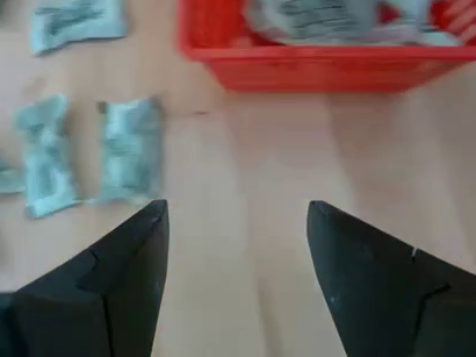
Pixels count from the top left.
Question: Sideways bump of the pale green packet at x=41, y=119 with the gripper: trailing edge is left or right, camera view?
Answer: Right.

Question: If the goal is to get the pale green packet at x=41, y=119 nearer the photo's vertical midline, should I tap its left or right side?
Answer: Left.

